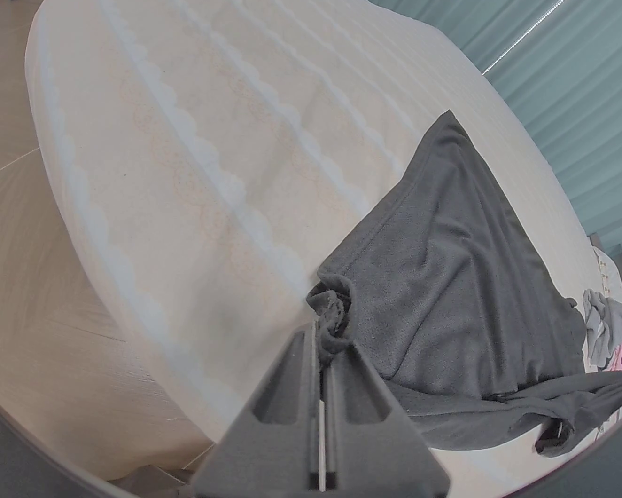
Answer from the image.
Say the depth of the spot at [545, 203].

about 18.8 in

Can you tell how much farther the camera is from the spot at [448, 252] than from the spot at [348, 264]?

about 1.6 in

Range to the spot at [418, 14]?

about 39.6 in

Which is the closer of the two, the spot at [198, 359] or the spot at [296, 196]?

the spot at [198, 359]

